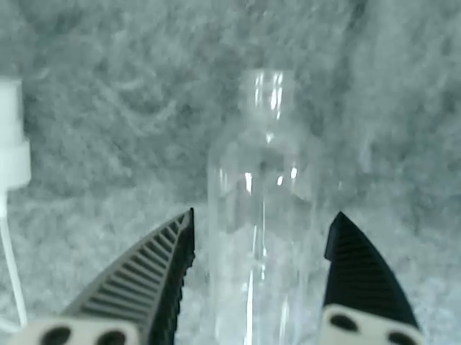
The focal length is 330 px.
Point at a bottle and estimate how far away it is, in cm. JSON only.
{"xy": [243, 159], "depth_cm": 12.7}
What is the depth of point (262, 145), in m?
0.125
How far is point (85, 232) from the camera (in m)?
0.135
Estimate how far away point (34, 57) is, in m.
0.103
